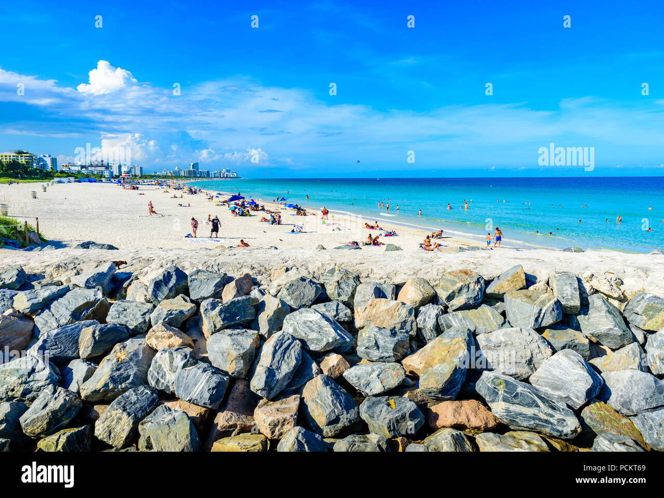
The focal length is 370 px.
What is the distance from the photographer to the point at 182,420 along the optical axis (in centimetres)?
438

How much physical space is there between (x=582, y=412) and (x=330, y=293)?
404 centimetres

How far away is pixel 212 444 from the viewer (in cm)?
451

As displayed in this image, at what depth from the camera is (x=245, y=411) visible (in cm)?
489

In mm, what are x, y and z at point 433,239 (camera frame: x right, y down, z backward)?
(7388, -723, -26908)

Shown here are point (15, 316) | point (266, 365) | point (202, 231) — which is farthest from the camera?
point (202, 231)

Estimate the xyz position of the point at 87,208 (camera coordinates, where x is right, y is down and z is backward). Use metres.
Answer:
(-24.96, -4.15, -37.76)

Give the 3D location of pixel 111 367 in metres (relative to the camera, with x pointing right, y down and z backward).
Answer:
(-3.10, 1.67, -5.19)

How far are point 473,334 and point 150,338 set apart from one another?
5.11m

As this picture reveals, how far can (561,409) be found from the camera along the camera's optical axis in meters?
4.61

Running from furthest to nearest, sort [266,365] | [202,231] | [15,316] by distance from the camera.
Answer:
1. [202,231]
2. [15,316]
3. [266,365]

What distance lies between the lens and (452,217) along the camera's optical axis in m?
43.3

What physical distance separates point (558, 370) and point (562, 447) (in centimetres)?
104

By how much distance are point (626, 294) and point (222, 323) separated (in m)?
6.91

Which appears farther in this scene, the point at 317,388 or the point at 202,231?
the point at 202,231

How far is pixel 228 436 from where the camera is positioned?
4619 mm

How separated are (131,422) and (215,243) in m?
17.2

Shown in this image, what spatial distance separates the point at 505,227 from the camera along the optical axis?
3590 centimetres

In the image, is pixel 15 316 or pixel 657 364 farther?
pixel 15 316

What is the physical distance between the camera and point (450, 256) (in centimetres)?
784

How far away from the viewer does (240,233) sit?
91.3 ft

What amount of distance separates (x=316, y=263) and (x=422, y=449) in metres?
4.21
